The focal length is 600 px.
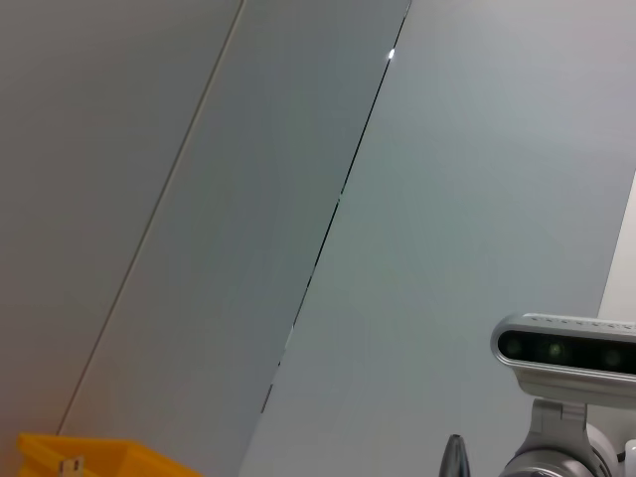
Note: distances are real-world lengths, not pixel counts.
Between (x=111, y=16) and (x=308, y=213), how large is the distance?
1.451ft

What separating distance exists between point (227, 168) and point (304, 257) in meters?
0.267

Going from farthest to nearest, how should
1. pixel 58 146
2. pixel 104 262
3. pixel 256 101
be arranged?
1. pixel 256 101
2. pixel 104 262
3. pixel 58 146

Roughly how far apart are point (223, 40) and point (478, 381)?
1.752ft

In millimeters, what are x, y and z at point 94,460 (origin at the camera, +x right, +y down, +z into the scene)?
(-189, 192, 534)

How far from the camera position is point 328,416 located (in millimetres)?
855

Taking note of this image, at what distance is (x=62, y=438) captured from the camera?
1.628ft

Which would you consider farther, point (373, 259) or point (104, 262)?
point (373, 259)

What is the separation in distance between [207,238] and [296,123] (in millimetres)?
214

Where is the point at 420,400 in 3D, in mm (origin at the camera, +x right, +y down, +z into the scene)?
(148, 217, 822)

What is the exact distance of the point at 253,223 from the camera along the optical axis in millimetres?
746

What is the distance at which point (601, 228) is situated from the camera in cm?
82.5

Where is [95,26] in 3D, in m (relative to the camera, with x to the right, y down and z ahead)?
(-0.166, -0.166, 0.472)

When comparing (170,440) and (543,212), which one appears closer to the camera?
(170,440)

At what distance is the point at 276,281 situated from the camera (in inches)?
32.79

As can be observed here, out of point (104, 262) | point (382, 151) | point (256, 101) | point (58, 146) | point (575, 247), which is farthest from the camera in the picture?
point (382, 151)

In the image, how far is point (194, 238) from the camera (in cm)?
64.4

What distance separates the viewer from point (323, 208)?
3.005 feet

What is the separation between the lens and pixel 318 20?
77.6cm

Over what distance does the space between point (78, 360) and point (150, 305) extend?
0.092m

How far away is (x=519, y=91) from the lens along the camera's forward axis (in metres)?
0.929

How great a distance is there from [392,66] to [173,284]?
0.584 meters
